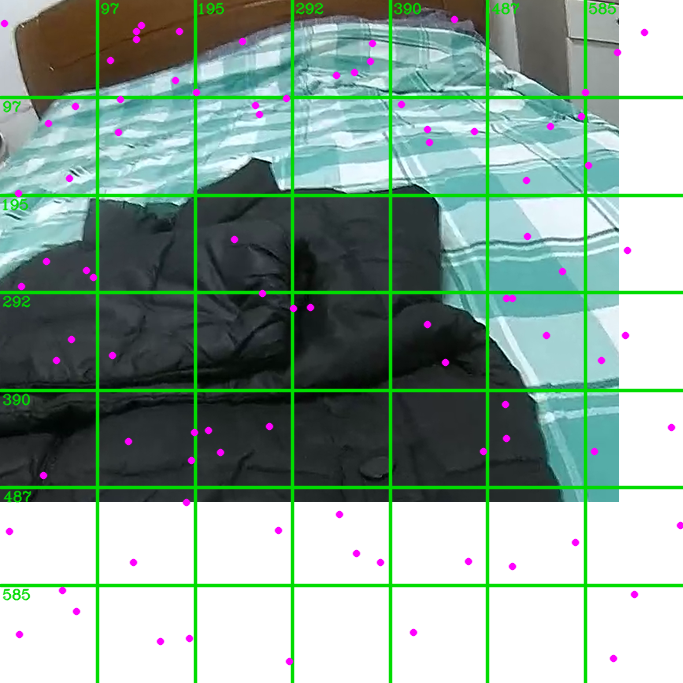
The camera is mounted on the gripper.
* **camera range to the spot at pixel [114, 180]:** 35.8 inches
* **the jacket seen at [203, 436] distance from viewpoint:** 8.9 inches
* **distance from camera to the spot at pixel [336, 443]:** 8.4 inches
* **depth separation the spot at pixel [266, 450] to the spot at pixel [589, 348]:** 3.3 inches
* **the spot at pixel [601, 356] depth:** 11.4 inches
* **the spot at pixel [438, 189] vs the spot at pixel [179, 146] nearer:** the spot at pixel [438, 189]
